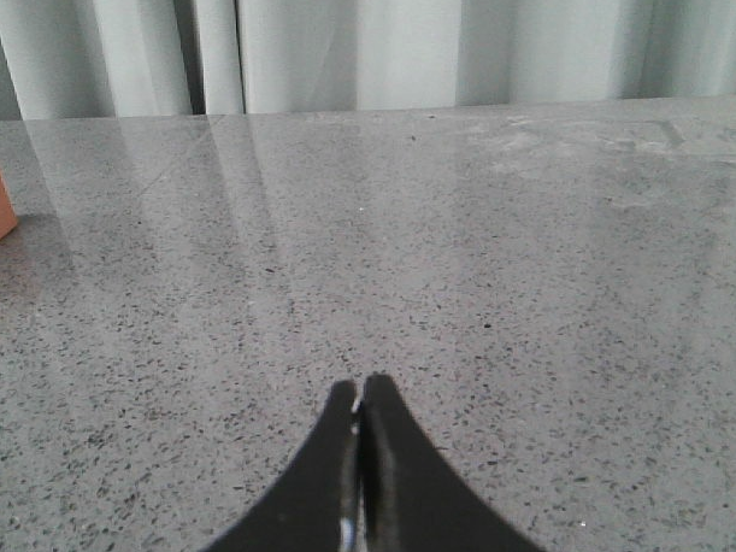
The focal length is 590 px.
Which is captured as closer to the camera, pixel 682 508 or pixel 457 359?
pixel 682 508

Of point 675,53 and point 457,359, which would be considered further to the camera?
point 675,53

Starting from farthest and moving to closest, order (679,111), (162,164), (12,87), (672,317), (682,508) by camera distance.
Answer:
1. (12,87)
2. (679,111)
3. (162,164)
4. (672,317)
5. (682,508)

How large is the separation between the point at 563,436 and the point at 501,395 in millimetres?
28

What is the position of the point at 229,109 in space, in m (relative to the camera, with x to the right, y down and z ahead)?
(-0.152, -0.184, 0.648)

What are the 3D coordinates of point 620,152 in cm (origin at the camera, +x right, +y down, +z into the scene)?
(20.4, -10.0, 48.2)

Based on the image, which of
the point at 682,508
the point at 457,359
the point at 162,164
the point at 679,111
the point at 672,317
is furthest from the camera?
the point at 679,111

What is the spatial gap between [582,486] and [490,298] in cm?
11.6

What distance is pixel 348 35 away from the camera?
62.3cm

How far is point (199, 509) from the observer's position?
19.5 cm

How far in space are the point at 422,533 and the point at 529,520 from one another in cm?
13.6

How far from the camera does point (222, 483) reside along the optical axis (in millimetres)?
203

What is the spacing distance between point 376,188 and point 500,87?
292 mm

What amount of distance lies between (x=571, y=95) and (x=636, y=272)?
15.18 inches

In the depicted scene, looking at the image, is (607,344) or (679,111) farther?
(679,111)

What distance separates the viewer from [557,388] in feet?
0.779

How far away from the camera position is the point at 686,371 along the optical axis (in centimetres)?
24.4

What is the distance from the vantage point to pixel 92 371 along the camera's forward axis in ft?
0.852

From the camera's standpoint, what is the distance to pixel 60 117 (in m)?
0.670

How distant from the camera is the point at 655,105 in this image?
59.8cm

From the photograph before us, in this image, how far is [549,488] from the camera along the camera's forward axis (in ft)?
0.643

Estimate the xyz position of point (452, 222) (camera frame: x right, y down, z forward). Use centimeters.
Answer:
(5.4, -3.4, 38.1)

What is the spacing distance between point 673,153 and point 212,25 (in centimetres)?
45.0
